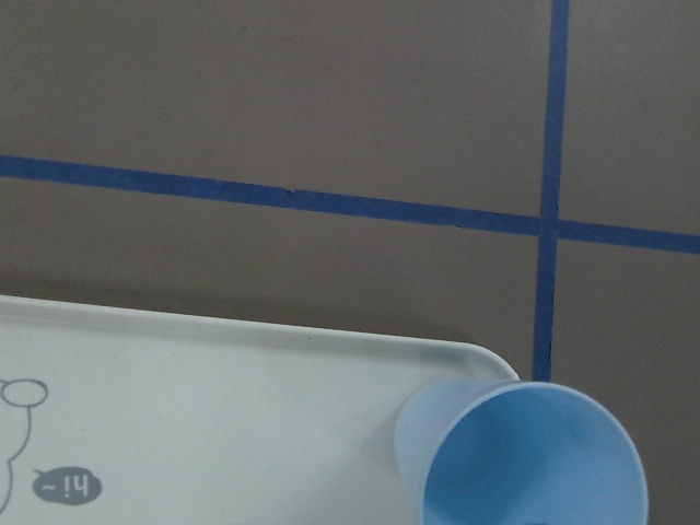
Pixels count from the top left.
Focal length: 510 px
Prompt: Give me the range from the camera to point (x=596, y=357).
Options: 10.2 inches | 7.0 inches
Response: 10.2 inches

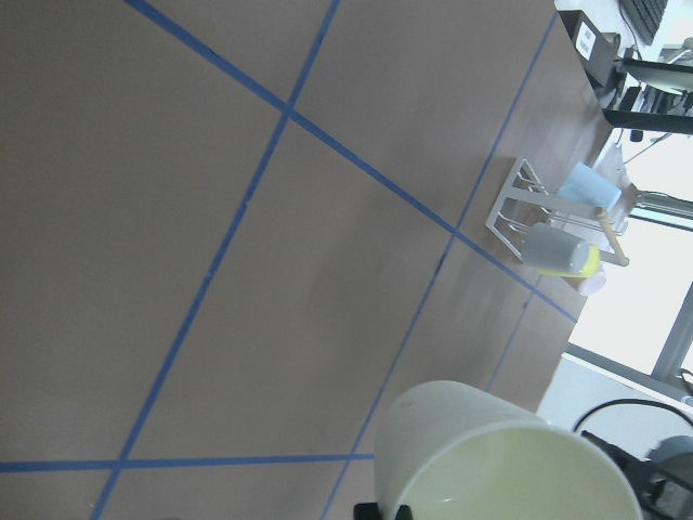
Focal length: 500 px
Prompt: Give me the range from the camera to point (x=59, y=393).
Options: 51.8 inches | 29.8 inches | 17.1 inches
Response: 17.1 inches

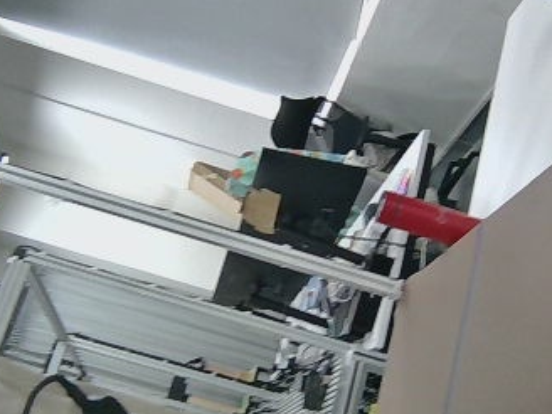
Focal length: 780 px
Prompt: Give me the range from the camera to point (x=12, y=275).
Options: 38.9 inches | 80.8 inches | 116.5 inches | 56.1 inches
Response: 80.8 inches

